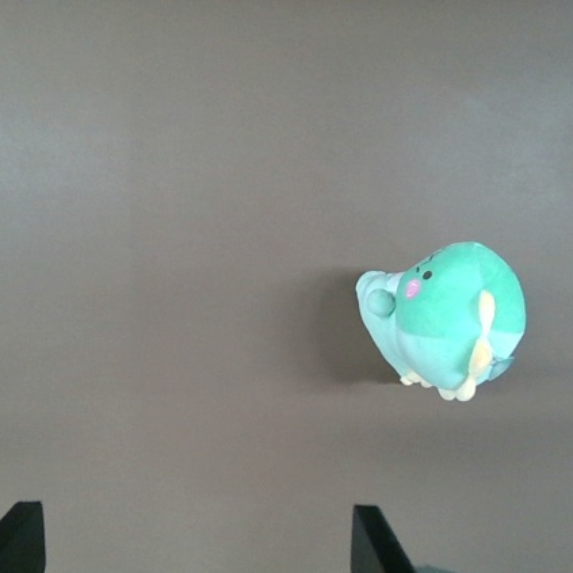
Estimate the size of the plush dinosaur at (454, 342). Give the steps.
Actual span ≈ 12.2 cm
Edges: (427, 258), (472, 397)
Span in the image = √((472 − 427)² + (397 − 258)²) = 146 px
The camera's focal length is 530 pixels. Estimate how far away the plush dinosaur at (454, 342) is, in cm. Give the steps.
Distance from the camera = focal length × actual span ÷ span in the image = 530 × 12.2 ÷ 146 = 44.3 cm
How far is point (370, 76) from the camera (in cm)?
55.0
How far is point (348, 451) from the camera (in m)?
0.620
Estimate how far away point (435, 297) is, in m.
0.426
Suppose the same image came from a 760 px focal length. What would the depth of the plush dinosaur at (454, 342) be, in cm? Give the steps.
Distance from the camera = focal length × actual span ÷ span in the image = 760 × 12.2 ÷ 146 = 63.5 cm
